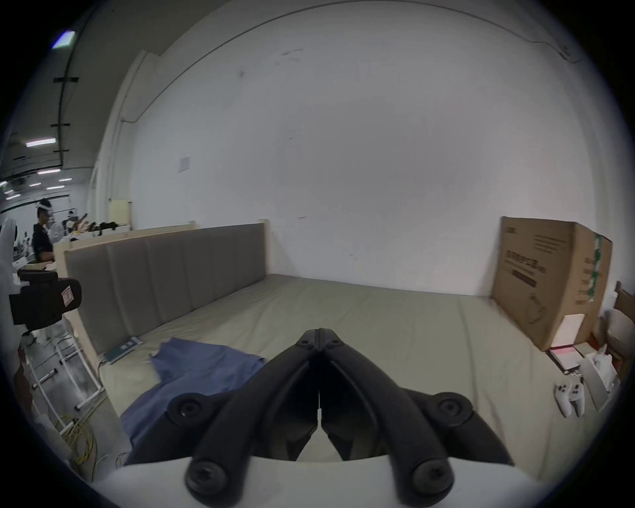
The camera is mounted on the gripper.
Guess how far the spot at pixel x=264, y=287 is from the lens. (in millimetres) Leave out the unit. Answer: 1044
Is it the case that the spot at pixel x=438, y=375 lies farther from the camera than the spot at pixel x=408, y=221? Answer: No.
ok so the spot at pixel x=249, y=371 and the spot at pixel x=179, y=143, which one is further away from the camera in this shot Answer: spot at pixel x=179, y=143
